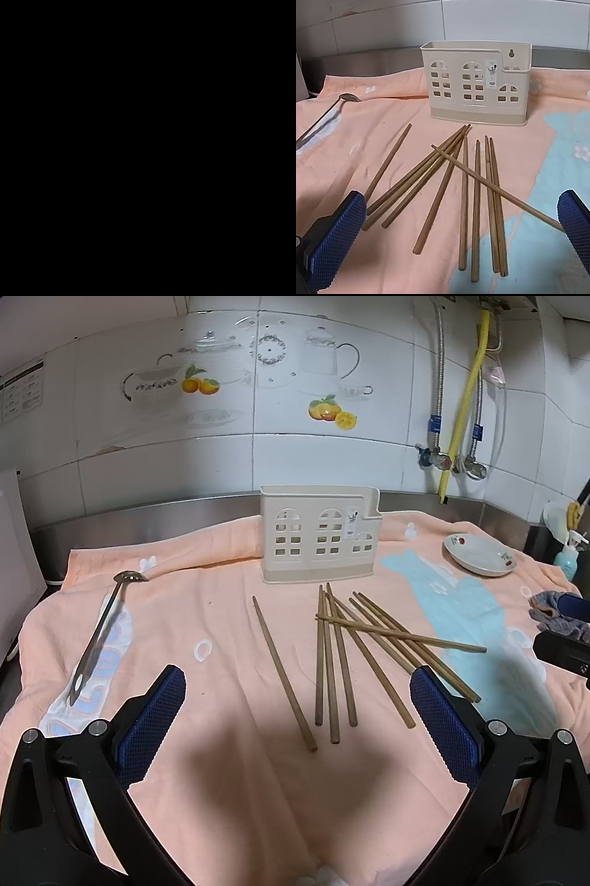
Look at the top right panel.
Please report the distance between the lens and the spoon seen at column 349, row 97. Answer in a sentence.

It's 0.536m away.

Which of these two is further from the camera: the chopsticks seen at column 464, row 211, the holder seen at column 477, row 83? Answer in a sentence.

The holder, it's more distant.

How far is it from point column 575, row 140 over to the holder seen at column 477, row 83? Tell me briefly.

Close to 0.200m.

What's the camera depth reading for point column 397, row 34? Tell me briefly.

About 0.533m.

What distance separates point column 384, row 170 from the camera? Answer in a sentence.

I'd estimate 0.359m.

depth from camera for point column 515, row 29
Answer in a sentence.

Its depth is about 0.451m.

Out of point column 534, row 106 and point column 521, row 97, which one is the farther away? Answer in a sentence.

Point column 534, row 106 lies farther out.

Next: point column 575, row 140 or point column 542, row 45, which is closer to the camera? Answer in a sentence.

The nearer one is point column 575, row 140.

